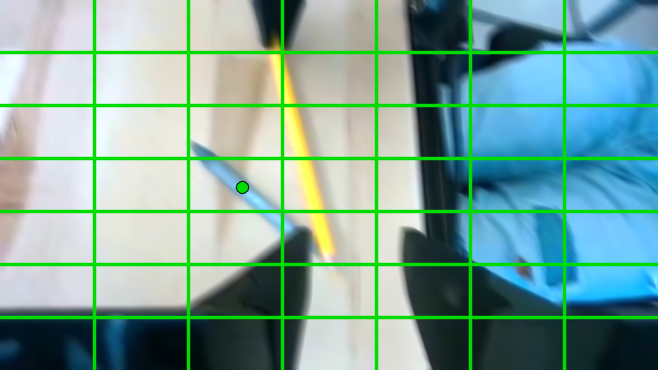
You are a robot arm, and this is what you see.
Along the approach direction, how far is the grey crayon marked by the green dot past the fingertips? 0.080 m
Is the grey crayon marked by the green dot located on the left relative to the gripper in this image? yes
